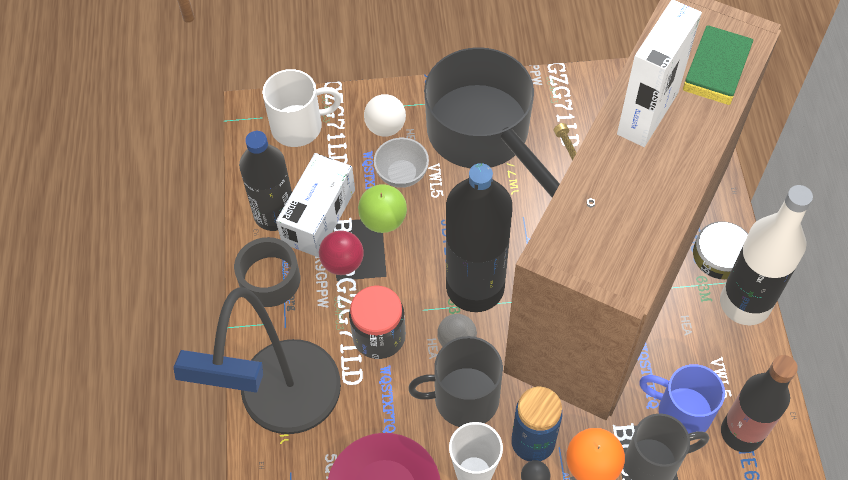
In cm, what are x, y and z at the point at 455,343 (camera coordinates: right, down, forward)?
(4.3, 14.1, 157.1)

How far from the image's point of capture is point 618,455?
152.8cm

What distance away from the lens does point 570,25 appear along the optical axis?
273.8cm

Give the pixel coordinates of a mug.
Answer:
(464, 377)

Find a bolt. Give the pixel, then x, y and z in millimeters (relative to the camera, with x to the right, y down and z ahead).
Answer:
(563, 133), at (222, -170, 1837)

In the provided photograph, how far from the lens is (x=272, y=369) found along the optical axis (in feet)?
5.395

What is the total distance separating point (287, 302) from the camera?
1.716m

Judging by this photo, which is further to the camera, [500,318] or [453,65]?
[453,65]

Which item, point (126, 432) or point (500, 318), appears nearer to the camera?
point (500, 318)

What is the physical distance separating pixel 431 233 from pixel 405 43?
105.3 cm

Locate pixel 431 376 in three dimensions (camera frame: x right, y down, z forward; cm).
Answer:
(1.0, 18.4, 155.4)

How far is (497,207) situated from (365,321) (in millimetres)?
257

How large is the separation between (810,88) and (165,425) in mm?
1364

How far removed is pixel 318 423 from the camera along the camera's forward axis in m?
1.613

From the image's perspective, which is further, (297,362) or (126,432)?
(126,432)

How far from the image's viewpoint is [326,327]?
1.695 metres

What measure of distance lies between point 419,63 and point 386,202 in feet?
3.390

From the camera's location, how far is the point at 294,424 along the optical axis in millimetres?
1603

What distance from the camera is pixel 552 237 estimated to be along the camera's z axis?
1387mm
